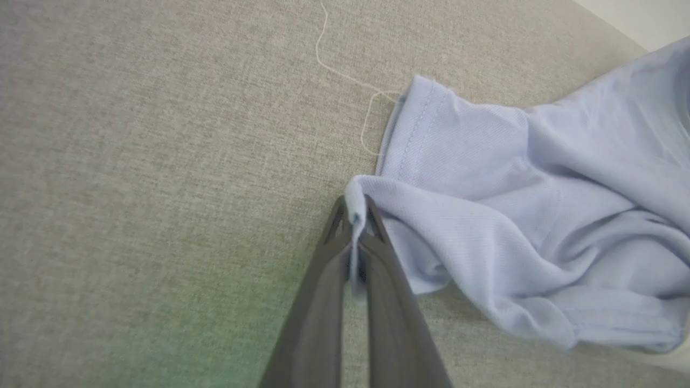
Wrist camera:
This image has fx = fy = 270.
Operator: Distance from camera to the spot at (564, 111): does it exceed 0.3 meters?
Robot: no
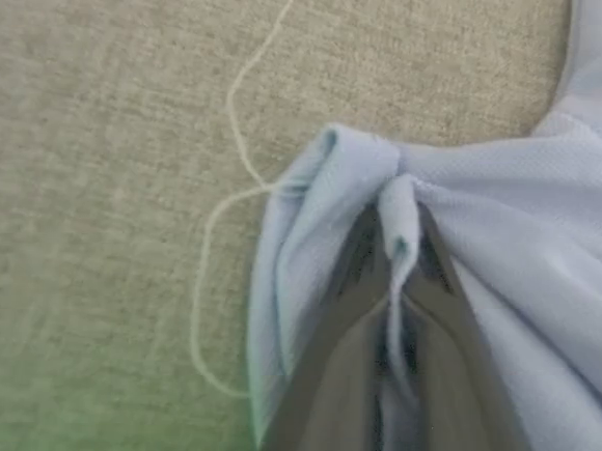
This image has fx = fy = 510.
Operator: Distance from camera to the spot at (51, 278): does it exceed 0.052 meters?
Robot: yes
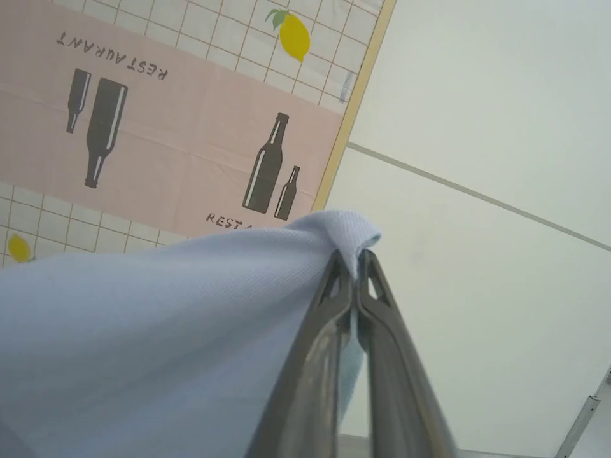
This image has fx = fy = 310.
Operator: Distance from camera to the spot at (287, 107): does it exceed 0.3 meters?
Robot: yes
